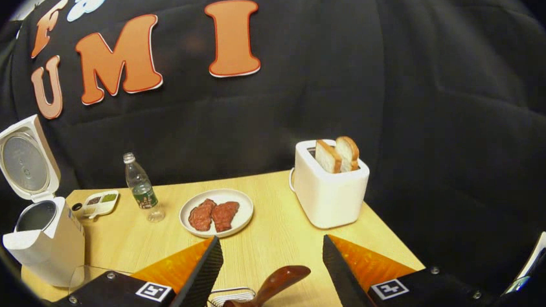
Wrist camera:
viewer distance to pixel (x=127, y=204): 563 mm
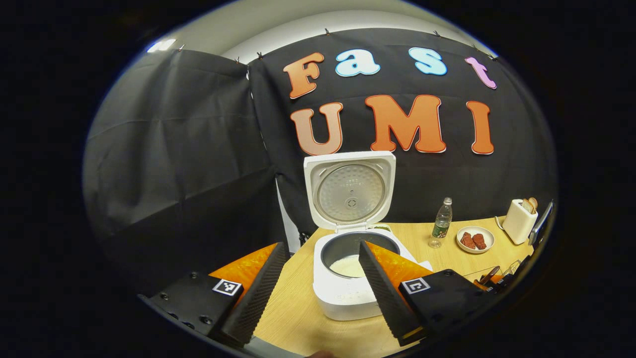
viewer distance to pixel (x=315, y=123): 854 mm
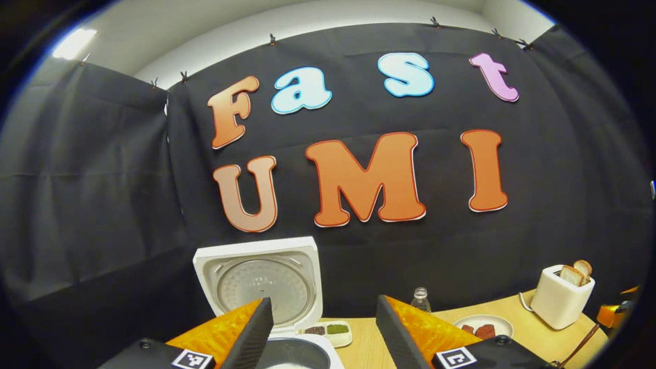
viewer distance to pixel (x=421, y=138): 651 mm
